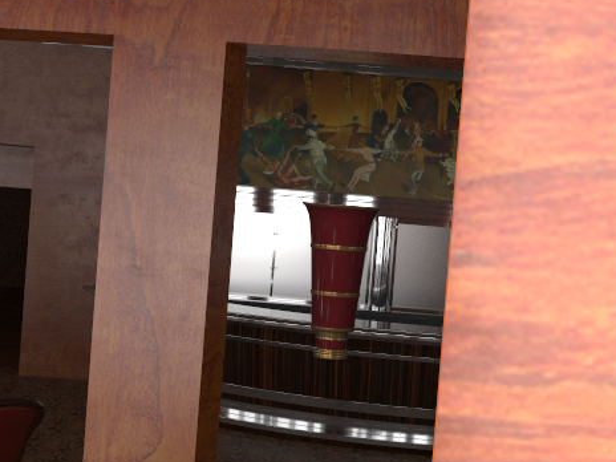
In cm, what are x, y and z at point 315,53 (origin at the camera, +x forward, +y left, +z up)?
(356, -2, 53)

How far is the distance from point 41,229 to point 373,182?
3593 millimetres

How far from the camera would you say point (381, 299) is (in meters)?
13.0

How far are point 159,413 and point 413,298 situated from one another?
32.0 feet

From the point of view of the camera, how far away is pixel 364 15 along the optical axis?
341 cm

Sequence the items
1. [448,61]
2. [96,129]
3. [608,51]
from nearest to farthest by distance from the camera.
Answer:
[608,51], [448,61], [96,129]

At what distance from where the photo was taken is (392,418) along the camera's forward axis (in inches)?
398

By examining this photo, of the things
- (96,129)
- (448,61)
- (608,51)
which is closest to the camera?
(608,51)

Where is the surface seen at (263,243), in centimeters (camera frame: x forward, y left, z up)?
(1322, 49, -14)

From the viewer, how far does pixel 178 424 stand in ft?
11.5

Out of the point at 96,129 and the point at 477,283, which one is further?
the point at 96,129

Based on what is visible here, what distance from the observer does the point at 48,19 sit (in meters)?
3.58

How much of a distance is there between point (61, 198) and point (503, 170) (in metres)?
12.2

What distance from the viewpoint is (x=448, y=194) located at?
12902 millimetres

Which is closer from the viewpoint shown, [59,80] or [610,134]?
[610,134]

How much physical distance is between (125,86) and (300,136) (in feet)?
31.1

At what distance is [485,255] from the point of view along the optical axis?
927mm

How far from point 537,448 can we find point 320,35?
261 centimetres

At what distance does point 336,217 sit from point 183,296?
2.23 m

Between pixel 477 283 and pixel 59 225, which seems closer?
pixel 477 283

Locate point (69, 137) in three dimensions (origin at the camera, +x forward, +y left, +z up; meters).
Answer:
(12.81, 2.53, 1.00)

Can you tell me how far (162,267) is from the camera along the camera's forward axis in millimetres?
3508

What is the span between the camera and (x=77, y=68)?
12.8 meters
